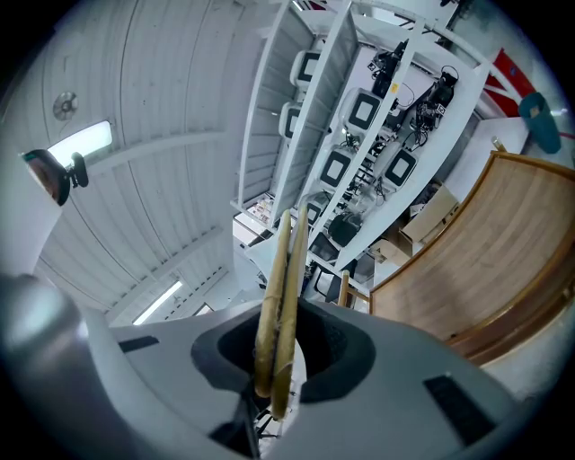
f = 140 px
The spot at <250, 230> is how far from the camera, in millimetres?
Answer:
5859
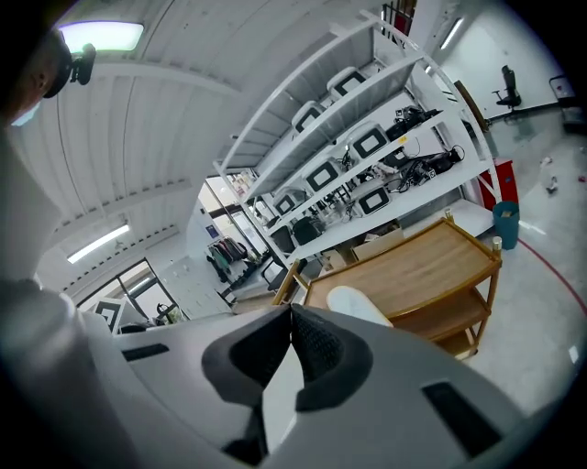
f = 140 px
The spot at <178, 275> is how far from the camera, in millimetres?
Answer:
2759
